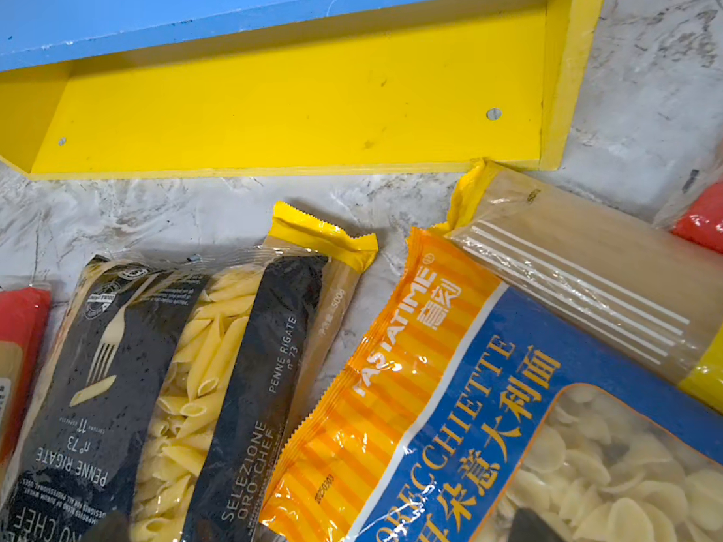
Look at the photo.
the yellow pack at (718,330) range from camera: 21.4 centimetres.
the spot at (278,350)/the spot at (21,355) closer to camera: The spot at (278,350).
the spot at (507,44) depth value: 33.5 centimetres.
